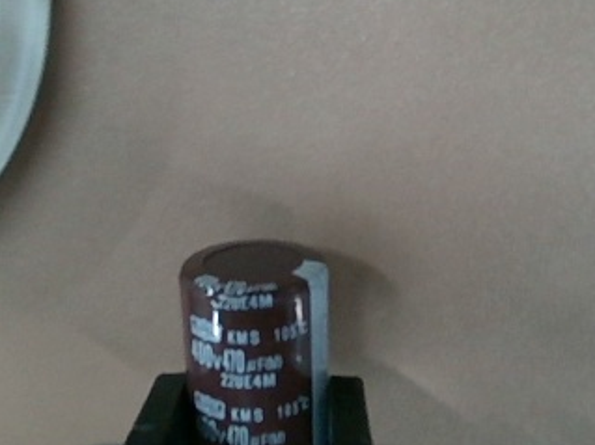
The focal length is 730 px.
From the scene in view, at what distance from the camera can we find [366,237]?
169 millimetres

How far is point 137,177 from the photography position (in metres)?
0.176

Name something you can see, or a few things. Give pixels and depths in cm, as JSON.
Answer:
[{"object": "dark brown capacitor", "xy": [254, 367], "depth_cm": 13.9}]

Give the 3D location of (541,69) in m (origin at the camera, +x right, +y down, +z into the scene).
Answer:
(0.053, -0.033, 0.154)

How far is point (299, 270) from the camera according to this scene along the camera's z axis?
14.3cm

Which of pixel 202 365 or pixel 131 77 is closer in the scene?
pixel 202 365

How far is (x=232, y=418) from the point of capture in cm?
14.3

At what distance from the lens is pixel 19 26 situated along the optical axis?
6.16 inches

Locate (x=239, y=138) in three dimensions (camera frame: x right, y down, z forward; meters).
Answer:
(-0.014, -0.020, 0.169)

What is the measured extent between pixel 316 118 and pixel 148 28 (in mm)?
45

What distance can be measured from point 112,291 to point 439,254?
8.2 centimetres

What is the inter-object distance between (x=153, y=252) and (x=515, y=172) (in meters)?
0.088

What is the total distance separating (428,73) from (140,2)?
68 mm

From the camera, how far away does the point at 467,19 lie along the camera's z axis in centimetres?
15.4

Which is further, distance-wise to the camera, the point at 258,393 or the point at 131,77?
the point at 131,77

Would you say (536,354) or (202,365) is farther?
(536,354)

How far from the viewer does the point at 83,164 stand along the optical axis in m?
0.178

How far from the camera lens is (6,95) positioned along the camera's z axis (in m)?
0.160
